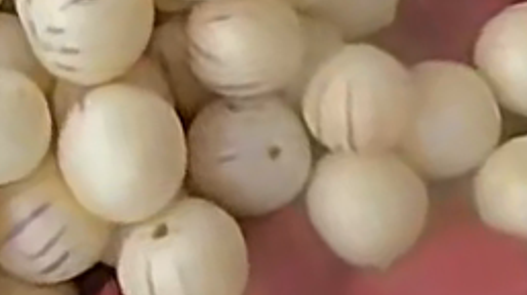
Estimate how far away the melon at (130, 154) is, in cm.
47.6
